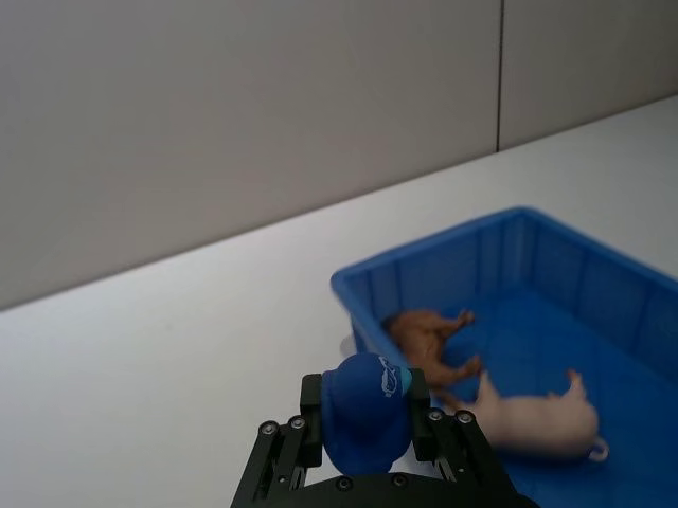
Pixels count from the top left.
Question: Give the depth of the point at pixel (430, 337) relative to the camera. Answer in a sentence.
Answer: The z-distance from the camera to the point at pixel (430, 337) is 0.275 m.

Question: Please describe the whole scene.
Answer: A black gripper holds a small, rounded dark blue object above a white surface. Next to it is an open container with a pink animal figure and a brown animal figure lying inside. A plain pale wall or panel with a dark vertical seam stands behind.

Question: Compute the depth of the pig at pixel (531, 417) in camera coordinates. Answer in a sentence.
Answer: The distance between the lens and the pig at pixel (531, 417) is 0.224 m.

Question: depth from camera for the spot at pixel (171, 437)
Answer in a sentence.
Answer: The depth of the spot at pixel (171, 437) is 0.282 m.

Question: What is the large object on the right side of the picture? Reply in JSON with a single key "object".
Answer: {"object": "blue plastic tray"}

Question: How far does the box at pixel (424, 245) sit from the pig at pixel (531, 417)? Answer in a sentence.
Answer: Measured point to point, the pig at pixel (531, 417) and the box at pixel (424, 245) are 0.136 m apart.

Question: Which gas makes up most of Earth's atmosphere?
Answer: Nitrogen makes up most of Earth's atmosphere.

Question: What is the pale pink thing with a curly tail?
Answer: It is a toy pig.

